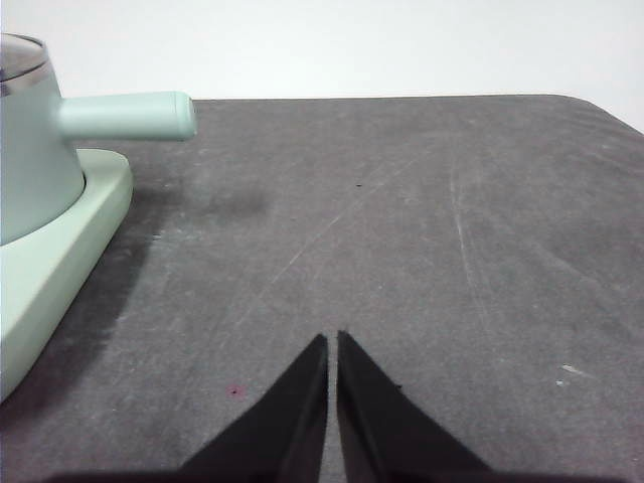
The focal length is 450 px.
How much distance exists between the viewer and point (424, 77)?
0.685m

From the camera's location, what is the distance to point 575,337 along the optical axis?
286 mm

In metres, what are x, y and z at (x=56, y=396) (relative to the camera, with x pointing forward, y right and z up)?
(0.244, -0.146, -0.084)

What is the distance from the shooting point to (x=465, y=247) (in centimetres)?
36.7

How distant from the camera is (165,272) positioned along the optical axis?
13.16 inches

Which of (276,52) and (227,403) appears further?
(276,52)

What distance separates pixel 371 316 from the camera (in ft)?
0.979

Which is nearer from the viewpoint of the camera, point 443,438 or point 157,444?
point 443,438

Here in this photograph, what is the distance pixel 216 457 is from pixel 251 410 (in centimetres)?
1.4

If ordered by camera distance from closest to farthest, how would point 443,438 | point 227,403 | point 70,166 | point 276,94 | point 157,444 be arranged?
point 443,438 → point 157,444 → point 227,403 → point 70,166 → point 276,94

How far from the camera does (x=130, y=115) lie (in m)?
0.286

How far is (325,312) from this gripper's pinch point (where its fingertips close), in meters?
0.179

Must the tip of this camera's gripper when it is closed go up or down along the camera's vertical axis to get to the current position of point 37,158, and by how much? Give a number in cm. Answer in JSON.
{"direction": "up", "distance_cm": 7.8}

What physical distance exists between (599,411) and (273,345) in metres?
0.183

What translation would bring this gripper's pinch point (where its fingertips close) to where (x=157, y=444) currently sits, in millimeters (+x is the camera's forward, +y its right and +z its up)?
(99, -85, -70)

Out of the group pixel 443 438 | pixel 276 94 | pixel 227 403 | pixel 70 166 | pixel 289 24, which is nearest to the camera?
pixel 443 438

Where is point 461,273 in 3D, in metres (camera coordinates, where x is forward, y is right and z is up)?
(0.338, 0.098, -0.025)

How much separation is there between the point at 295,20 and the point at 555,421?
0.588m

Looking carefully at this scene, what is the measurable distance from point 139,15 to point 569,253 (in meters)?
0.607

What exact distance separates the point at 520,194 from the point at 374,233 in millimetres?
164

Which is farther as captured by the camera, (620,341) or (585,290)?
(585,290)

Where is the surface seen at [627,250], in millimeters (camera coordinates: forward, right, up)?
(366, 239, -8)

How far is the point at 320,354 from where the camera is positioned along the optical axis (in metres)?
0.107

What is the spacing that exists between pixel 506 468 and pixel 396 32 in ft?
1.942

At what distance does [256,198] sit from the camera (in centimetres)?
43.0

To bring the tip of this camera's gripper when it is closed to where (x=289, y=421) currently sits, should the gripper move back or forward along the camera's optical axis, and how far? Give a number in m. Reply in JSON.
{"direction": "back", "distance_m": 0.044}

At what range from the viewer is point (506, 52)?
2.194 feet
